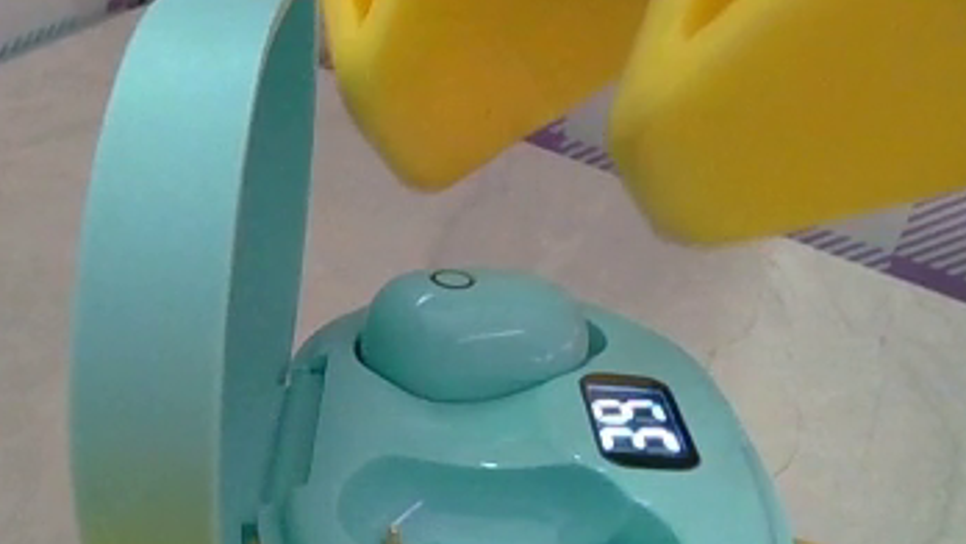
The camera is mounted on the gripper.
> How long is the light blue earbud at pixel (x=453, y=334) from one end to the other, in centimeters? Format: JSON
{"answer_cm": 2.0}
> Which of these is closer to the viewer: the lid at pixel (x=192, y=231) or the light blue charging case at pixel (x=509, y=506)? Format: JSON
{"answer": "lid"}
